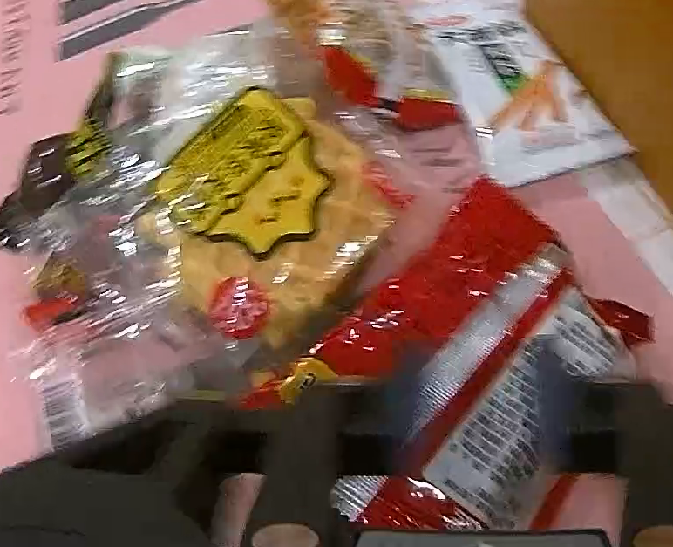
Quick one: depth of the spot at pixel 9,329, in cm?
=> I'd estimate 23.7 cm.
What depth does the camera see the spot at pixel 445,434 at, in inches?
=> Approximately 4.6 in.
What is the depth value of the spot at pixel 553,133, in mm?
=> 239 mm, roughly.
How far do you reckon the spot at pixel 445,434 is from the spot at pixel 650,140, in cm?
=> 16.0 cm
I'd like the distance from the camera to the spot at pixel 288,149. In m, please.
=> Around 0.214 m.
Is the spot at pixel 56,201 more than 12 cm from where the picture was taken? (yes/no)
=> yes
